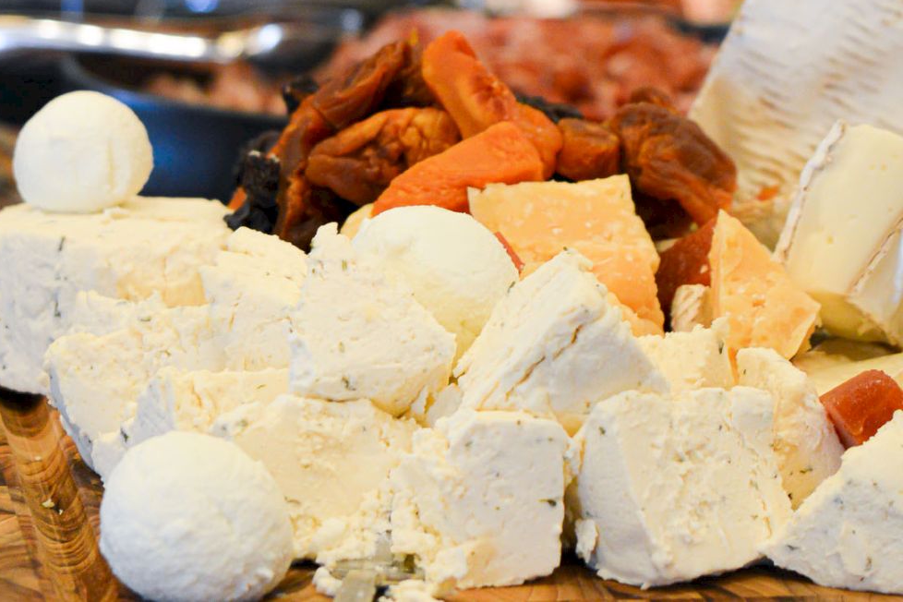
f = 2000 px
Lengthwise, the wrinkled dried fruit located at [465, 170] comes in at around 4.7 centimeters.
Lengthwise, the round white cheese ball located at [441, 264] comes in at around 3.6 centimeters.
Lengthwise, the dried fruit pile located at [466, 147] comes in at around 13.4 centimeters.
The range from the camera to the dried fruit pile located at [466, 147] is 54.1 centimeters.
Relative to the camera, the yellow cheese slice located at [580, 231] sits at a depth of 52.5 centimeters.
